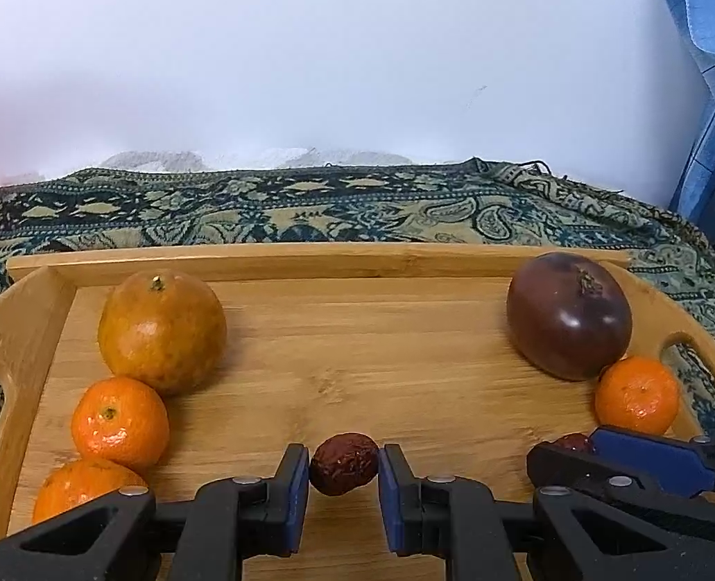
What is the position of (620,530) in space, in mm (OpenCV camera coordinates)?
(47, 42, 76)

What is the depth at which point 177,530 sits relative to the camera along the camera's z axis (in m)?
0.086

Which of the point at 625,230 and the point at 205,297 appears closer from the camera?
the point at 205,297

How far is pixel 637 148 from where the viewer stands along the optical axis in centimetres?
56.7

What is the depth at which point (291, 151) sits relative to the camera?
0.486 metres

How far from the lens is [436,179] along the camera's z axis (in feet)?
1.448

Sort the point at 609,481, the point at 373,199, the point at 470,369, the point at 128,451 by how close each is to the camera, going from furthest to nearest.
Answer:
the point at 373,199
the point at 470,369
the point at 128,451
the point at 609,481

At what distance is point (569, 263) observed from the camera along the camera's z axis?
9.07 inches

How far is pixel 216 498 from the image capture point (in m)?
0.088

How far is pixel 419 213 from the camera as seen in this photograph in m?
0.375

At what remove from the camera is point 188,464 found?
179 millimetres

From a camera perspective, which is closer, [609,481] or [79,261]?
[609,481]

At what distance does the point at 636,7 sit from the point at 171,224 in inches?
20.64

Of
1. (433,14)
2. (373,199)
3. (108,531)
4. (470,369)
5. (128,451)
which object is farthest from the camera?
(433,14)

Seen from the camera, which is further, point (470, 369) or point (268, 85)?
point (268, 85)

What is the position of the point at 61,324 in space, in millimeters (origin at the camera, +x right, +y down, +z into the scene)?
(-147, 14, 227)

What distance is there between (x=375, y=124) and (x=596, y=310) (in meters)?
0.340

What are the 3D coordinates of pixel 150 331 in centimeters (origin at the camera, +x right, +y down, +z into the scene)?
(-7.6, 1.4, 18.0)

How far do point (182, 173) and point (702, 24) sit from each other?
52.4 centimetres

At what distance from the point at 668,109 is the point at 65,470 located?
2.255 ft

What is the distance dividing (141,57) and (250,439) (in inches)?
14.93

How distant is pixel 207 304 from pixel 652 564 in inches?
6.88

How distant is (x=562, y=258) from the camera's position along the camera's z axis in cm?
23.5
